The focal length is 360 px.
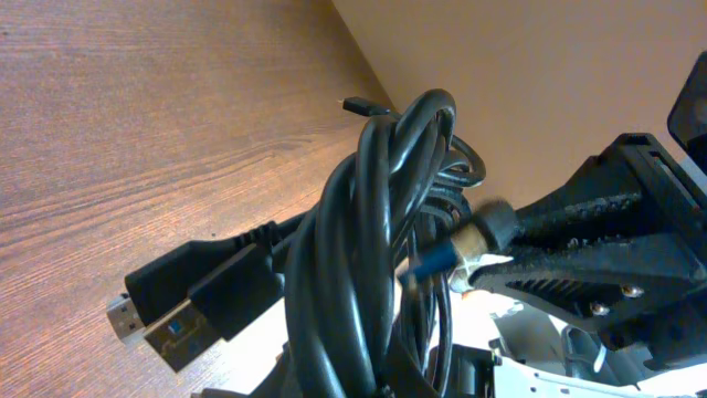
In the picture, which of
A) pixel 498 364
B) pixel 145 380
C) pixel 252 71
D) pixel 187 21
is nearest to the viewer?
pixel 145 380

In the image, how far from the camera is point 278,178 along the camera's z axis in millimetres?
507

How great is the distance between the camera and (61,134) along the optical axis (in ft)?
1.068

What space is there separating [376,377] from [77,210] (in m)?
0.350

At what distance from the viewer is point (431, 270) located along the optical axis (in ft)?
0.463

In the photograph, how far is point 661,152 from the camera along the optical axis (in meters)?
0.169

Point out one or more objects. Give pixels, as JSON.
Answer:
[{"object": "cables", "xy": [354, 254]}]

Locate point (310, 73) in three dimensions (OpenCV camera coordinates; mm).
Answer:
(-82, -238, 677)

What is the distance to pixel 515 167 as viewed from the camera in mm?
808

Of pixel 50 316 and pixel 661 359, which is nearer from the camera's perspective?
pixel 661 359

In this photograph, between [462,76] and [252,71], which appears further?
[462,76]

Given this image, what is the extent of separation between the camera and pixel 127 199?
0.346 m

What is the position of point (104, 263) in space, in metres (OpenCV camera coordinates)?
(-0.218, 0.056, 0.310)

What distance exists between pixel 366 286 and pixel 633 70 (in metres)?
0.809

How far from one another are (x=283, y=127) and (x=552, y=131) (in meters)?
0.559

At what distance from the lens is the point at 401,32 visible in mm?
829

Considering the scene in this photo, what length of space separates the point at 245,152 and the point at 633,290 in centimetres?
43.5

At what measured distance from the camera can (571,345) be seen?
225.3 centimetres
